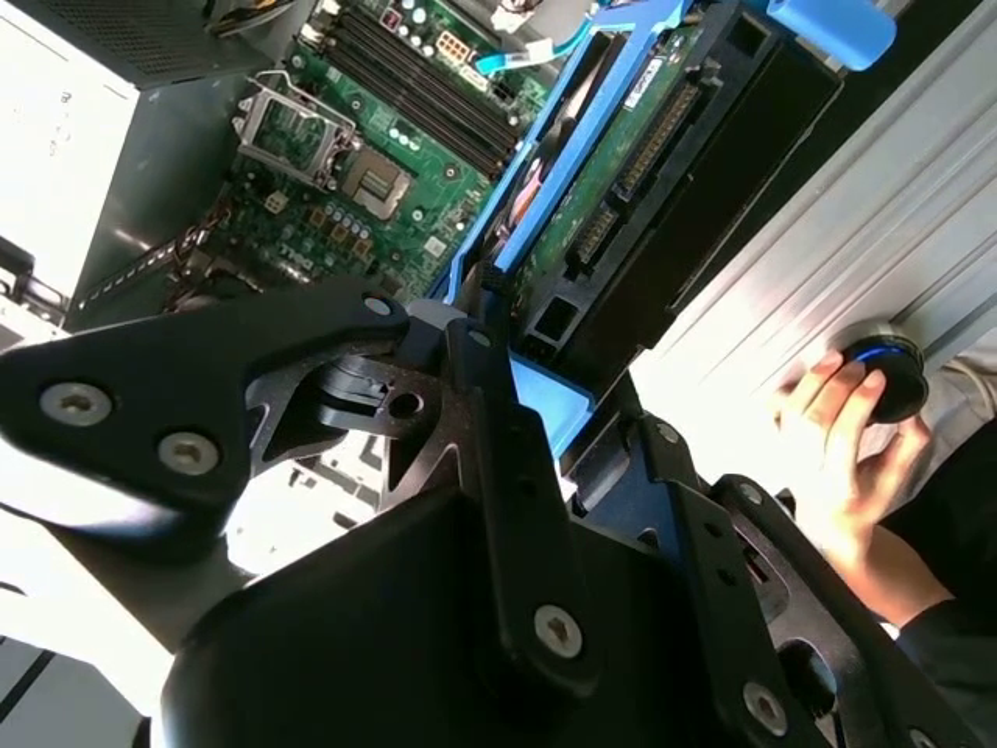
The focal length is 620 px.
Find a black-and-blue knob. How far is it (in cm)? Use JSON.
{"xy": [885, 371], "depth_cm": 43.1}
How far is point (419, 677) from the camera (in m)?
0.062
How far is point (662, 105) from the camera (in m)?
0.116
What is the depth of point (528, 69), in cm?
38.2
